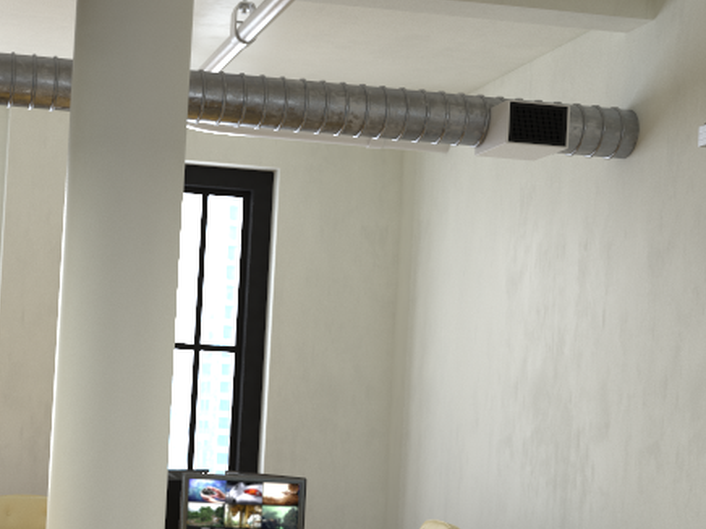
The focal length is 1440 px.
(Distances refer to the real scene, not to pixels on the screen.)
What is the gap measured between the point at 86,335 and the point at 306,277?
7.29m

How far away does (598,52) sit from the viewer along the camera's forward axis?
10.4m

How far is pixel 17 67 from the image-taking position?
8478mm

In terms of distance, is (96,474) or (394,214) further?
(394,214)

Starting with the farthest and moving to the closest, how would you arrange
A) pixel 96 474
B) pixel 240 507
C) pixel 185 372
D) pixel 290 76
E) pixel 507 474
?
pixel 185 372
pixel 290 76
pixel 507 474
pixel 240 507
pixel 96 474

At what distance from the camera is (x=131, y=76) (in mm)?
6131

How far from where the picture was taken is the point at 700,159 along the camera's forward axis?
29.7 ft

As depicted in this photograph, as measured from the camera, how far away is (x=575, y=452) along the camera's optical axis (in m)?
10.1

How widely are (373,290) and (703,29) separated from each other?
16.2 ft

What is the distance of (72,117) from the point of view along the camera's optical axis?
6.25 m

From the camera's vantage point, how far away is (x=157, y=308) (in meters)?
6.11

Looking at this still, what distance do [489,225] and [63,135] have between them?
3698 mm

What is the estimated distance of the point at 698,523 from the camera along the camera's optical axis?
28.4 ft

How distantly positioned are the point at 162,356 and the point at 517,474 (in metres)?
5.27

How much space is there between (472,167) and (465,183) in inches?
6.4

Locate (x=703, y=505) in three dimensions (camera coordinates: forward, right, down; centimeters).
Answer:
(864, 195, 139)

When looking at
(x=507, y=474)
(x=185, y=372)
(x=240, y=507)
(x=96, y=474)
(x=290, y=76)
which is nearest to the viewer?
(x=96, y=474)

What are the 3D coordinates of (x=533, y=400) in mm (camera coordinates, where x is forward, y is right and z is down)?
(10740, 1264, 990)

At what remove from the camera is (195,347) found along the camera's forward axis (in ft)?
43.3

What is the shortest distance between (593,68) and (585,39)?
267mm

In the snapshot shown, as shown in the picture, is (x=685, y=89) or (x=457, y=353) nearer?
(x=685, y=89)

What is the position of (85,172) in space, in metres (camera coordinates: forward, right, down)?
(6.12, -1.14, -0.40)

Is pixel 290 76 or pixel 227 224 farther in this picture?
pixel 227 224
